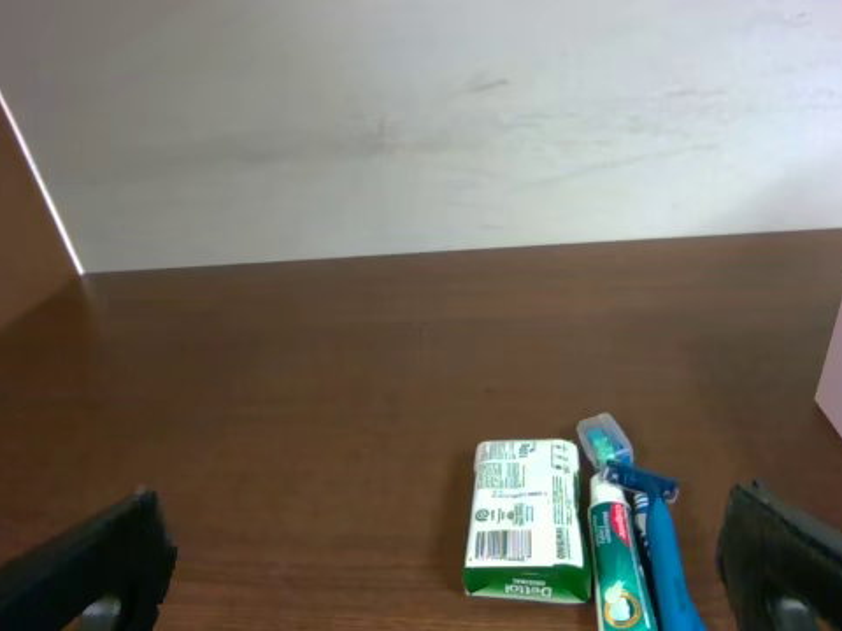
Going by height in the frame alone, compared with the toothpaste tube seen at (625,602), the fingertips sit higher.
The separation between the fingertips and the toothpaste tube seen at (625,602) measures 18.6cm.
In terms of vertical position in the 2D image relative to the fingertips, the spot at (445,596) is further down.
